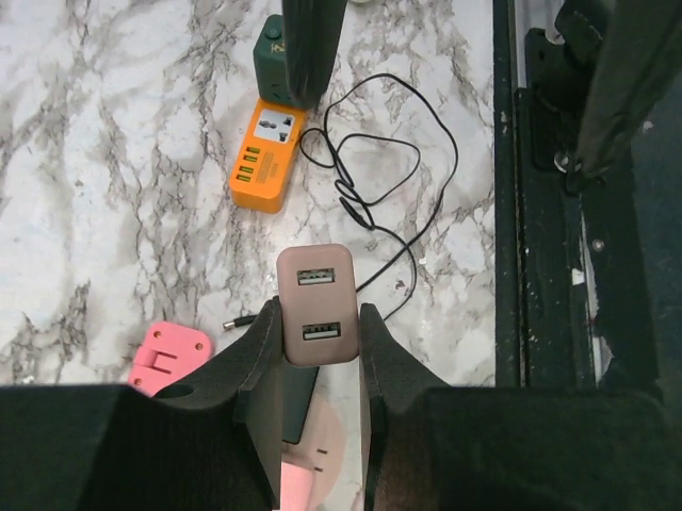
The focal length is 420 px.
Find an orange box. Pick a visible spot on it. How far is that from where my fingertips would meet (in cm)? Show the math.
Where the fingertips would meet: at (325, 313), depth ≈ 14.9 cm
Orange box: at (261, 172), depth ≈ 39.1 cm
Ahead = object depth - fingertip depth = 39.1 - 14.9 = 24.2 cm
Right of the fingertips ≈ -7.1 cm
Down from the fingertips ≈ -10.1 cm
Distance = √(ahead² + right² + down²) = √(24.2² + (-7.1)² + (-10.1)²) = 27.2 cm
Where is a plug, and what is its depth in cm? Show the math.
Pixel: (315, 279)
Edges: (312, 246), (324, 365)
Span in pixels = √((324 - 312)² + (365 - 246)²) = 120 px
Real span ≈ 3.9 cm
Depth = focal length · real span / span in pixels = 420 · 3.9 / 120 = 13.7 cm
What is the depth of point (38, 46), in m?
0.458
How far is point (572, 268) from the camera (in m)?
0.418
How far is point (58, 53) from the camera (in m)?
0.457
